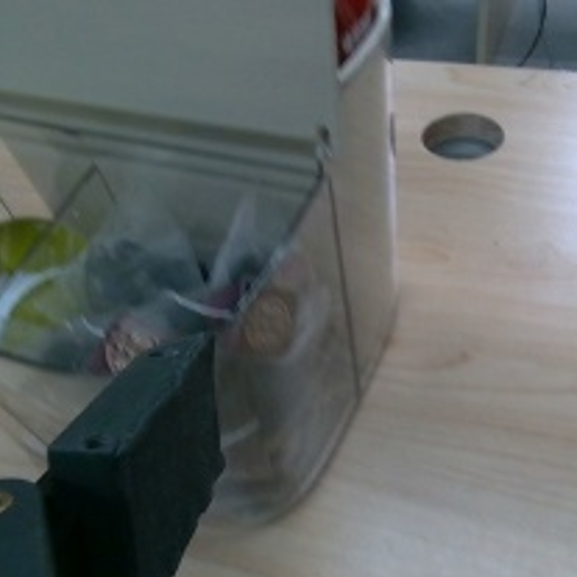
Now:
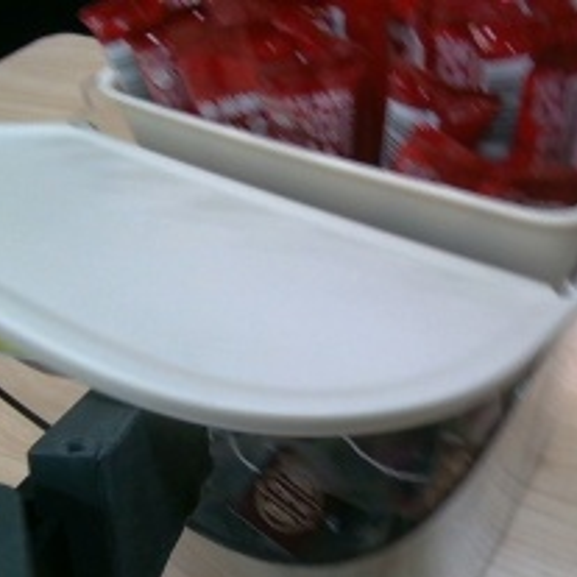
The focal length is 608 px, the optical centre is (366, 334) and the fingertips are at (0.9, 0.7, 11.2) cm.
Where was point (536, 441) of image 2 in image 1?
[376, 322]
